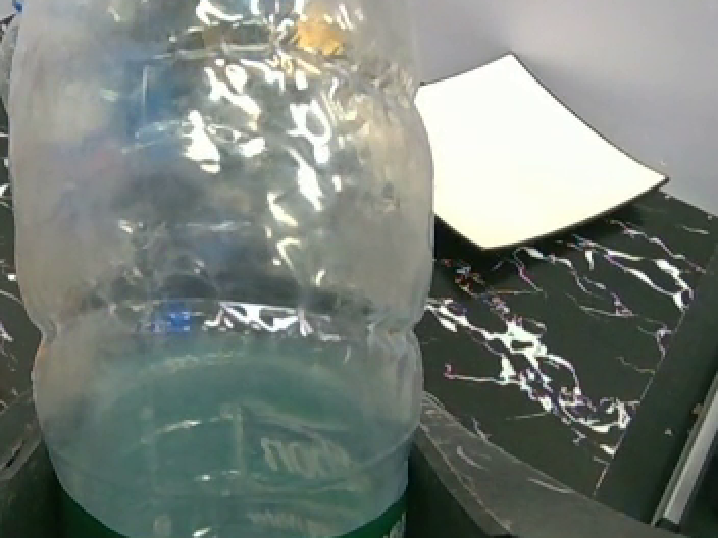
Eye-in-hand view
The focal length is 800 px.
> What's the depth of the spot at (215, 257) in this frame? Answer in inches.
3.4
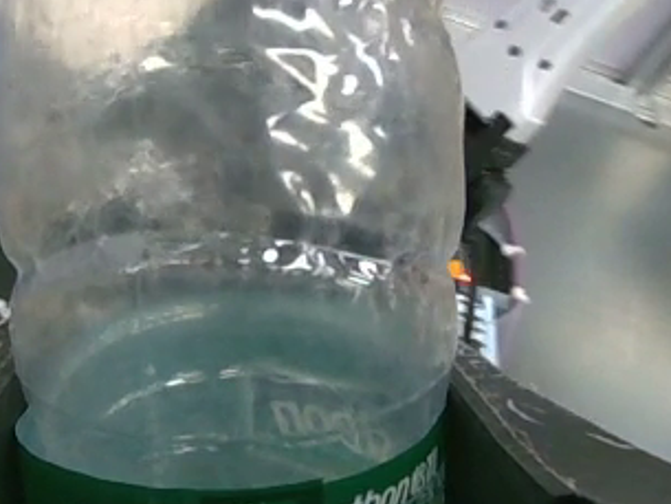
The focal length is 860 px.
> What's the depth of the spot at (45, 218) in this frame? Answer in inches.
3.6
